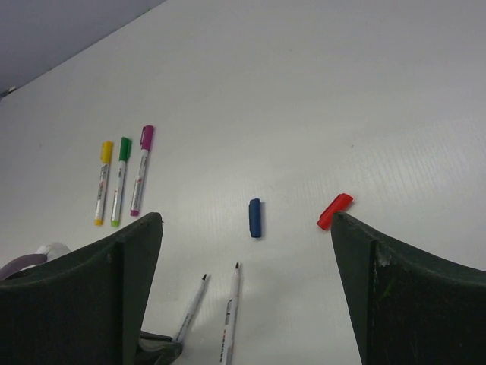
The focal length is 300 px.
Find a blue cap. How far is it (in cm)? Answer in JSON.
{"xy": [255, 217], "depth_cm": 32.3}
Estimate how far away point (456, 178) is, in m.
0.257
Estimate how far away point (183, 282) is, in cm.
34.7
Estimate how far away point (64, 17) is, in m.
0.618
